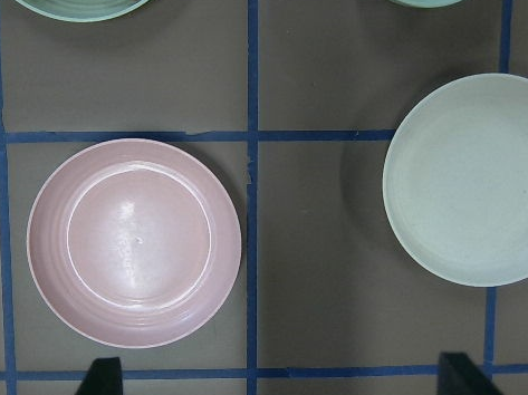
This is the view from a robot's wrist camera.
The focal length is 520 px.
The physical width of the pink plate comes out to 20.4 centimetres.
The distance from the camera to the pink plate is 50.6 centimetres.
